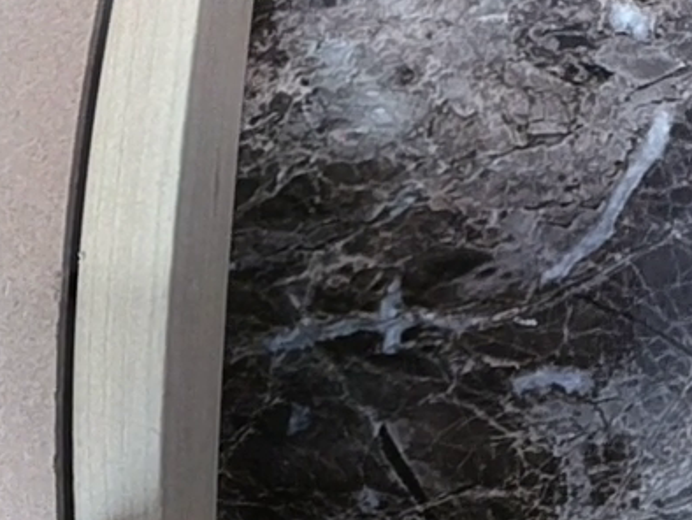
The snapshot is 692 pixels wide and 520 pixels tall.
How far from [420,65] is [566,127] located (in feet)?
0.099

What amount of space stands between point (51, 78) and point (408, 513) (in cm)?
10.8

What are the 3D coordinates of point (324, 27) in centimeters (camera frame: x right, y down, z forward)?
(-0.4, -4.7, 11.6)

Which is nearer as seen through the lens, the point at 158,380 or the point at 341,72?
the point at 158,380

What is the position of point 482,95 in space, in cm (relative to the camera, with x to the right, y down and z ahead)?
(2.6, -3.1, 10.9)

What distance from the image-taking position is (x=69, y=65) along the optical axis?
4.08 inches

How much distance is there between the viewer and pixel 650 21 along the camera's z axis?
4.08 inches

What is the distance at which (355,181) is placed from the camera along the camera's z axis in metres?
0.113

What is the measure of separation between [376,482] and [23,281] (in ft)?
0.251

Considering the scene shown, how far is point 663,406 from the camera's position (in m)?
0.099

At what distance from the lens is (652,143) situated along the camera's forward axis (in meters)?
0.102

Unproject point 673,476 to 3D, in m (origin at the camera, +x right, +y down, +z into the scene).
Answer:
(0.062, 0.040, 0.097)

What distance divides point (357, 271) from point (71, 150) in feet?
0.190

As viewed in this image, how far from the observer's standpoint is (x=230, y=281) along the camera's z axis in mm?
116

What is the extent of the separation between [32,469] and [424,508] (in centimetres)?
7.3

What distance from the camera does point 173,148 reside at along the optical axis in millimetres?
97

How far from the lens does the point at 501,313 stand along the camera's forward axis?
106 millimetres

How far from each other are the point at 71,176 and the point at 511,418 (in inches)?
3.61

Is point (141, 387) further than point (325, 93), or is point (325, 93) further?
point (325, 93)

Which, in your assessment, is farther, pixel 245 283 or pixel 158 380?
pixel 245 283

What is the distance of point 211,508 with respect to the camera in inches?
4.27
